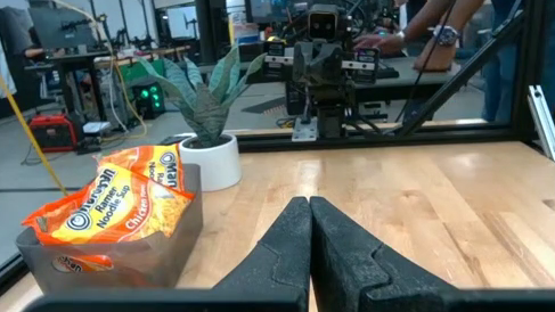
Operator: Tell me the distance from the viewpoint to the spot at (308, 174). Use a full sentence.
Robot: Measured from the camera, the spot at (308, 174) is 0.640 meters away.
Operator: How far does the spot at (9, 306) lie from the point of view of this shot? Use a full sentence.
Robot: The camera sees the spot at (9, 306) at a depth of 0.373 meters.
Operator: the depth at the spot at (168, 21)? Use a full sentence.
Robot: From the lens, the spot at (168, 21) is about 5.153 meters away.
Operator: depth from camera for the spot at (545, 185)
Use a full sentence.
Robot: The spot at (545, 185) has a depth from the camera of 0.529 meters.
